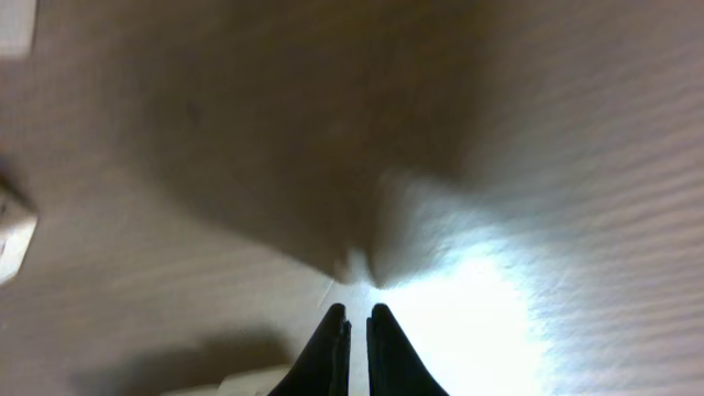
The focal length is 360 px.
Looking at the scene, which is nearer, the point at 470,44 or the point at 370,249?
the point at 470,44

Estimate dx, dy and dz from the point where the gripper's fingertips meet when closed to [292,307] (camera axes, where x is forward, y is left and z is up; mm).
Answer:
(18, 19, -1)

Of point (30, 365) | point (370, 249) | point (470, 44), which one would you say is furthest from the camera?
point (30, 365)

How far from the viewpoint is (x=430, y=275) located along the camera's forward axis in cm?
10.4

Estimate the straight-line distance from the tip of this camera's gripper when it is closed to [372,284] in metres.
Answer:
0.01

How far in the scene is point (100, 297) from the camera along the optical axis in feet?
0.40

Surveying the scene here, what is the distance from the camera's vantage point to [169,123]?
0.10 m

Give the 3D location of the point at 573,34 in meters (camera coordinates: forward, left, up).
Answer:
(0.078, -0.048, 0.036)

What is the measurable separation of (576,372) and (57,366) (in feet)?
0.61

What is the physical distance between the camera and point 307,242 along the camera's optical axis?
0.10 meters

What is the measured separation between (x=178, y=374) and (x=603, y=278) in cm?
14.4

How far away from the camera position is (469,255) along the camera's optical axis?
0.10m

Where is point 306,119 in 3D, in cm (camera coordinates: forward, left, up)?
(9.1, 1.2, 2.0)

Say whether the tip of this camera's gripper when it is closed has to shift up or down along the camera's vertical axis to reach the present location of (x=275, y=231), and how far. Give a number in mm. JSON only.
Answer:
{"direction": "up", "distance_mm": 24}

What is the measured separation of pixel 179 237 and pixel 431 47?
89 mm

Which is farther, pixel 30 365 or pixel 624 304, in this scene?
pixel 30 365

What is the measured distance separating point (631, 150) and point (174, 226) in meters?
0.12

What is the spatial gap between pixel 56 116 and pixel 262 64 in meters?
0.06

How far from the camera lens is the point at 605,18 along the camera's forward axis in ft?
0.25

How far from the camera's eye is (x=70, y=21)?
88 mm

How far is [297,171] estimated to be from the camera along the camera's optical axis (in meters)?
0.10

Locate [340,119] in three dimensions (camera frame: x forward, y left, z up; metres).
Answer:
(0.090, 0.004, 0.020)

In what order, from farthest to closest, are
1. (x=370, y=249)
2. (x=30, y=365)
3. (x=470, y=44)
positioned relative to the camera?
1. (x=30, y=365)
2. (x=370, y=249)
3. (x=470, y=44)

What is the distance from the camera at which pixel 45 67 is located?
0.306 feet

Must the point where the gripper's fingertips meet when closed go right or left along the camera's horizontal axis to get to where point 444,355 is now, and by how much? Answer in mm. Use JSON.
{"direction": "right", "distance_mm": 30}

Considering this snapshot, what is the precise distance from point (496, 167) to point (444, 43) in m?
0.03

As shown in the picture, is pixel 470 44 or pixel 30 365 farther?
pixel 30 365
